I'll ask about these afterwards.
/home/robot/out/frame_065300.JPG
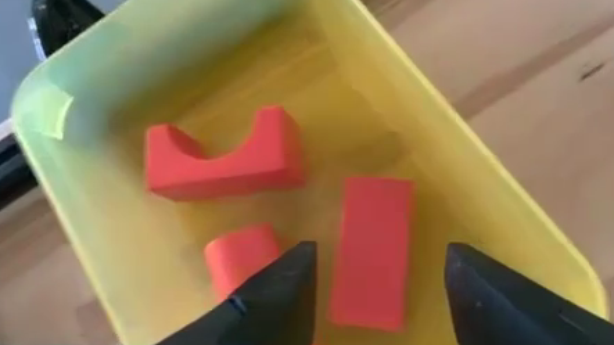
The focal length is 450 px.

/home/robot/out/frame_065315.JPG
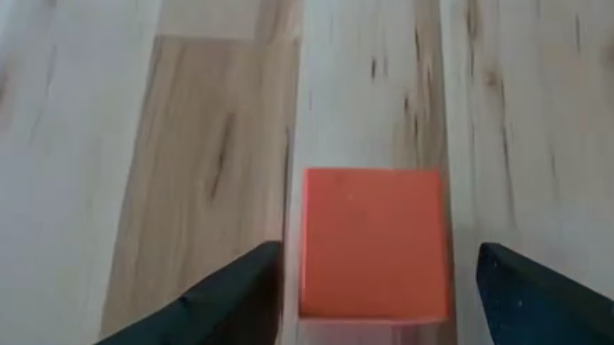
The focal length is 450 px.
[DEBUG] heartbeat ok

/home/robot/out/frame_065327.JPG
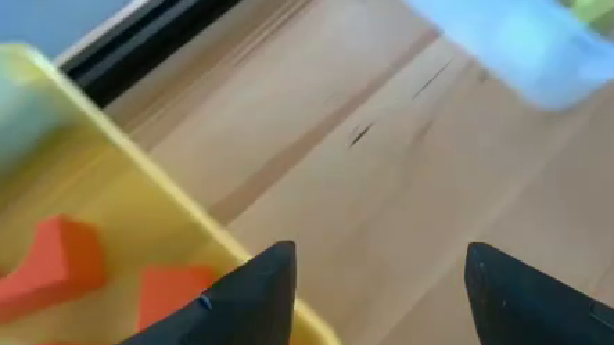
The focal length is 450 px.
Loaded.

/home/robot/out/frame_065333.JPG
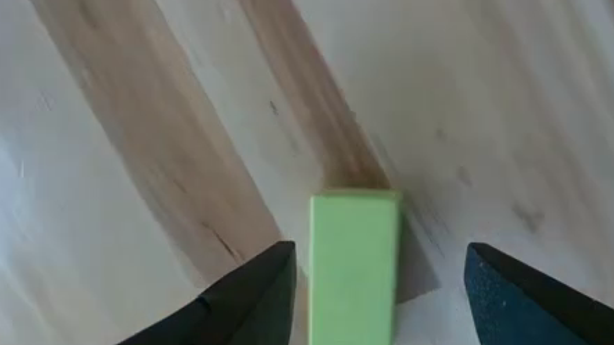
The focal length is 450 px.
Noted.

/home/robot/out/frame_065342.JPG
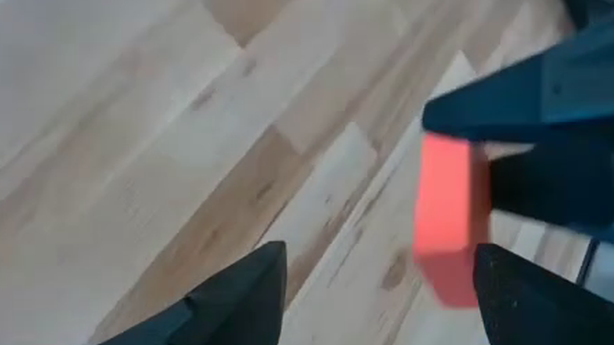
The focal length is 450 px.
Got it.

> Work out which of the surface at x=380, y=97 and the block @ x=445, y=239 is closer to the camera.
the block @ x=445, y=239
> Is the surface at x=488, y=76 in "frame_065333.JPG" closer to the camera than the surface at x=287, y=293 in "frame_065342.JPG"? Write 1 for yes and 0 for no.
1
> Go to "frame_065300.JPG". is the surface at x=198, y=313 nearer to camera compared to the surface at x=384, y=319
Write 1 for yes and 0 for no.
0
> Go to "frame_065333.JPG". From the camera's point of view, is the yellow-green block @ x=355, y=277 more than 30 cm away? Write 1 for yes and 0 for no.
0
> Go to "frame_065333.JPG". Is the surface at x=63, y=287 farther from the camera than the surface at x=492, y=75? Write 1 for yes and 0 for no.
1
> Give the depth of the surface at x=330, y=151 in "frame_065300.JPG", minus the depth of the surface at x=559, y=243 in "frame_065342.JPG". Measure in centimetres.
-27.7 cm
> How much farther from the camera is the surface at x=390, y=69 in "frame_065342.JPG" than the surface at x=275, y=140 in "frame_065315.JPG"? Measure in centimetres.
22.9 cm
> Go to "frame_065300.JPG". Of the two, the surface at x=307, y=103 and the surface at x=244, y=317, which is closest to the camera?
the surface at x=244, y=317
